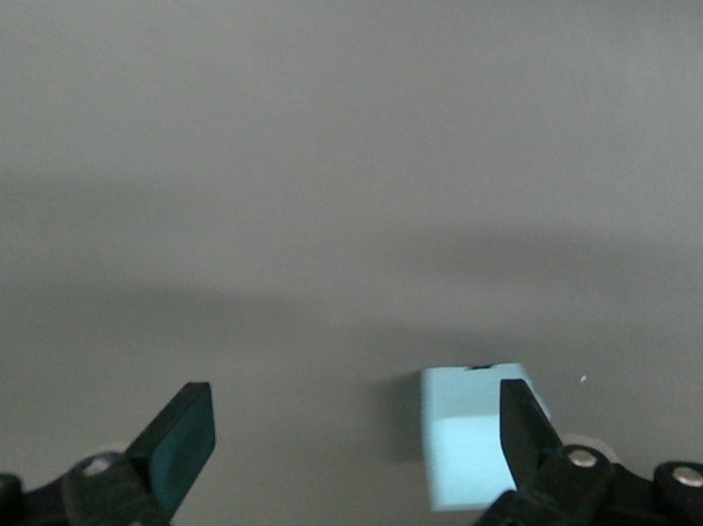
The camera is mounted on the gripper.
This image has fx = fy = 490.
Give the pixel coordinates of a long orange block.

Can't see any long orange block.

